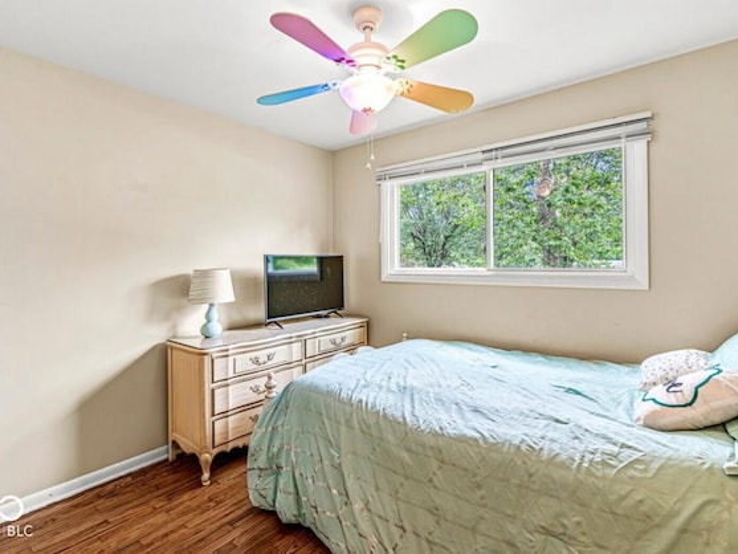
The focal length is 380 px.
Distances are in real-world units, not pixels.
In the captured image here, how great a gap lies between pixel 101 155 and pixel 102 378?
4.51 feet

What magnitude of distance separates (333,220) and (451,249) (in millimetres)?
1318

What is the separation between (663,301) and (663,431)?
1.25 meters

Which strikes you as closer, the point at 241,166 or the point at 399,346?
the point at 399,346

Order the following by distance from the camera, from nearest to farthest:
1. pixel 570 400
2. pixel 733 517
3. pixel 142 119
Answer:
pixel 733 517 → pixel 570 400 → pixel 142 119

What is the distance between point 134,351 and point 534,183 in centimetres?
298

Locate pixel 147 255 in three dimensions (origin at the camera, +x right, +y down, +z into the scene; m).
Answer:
(-1.49, -0.15, 2.51)

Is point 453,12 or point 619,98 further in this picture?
point 619,98

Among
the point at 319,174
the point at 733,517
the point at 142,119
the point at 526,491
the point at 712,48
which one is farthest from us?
the point at 319,174

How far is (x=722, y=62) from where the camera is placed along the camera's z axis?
208 centimetres

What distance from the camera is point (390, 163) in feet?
11.3

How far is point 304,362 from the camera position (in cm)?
296

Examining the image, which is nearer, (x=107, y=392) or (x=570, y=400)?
(x=570, y=400)

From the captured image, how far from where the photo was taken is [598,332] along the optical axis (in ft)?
8.11

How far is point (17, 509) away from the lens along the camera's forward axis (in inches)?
78.1

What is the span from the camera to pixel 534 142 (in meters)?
2.65

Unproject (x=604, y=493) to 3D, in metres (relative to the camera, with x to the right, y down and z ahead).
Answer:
(0.70, 0.64, 1.14)

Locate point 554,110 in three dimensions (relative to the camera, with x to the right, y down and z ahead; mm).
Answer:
(1251, -1124, 2595)

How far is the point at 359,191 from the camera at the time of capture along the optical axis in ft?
12.1

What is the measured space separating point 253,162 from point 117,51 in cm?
124

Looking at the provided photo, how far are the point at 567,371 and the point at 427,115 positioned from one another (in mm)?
2091

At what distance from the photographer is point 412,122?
3.15 m

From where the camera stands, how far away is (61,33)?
73.0 inches
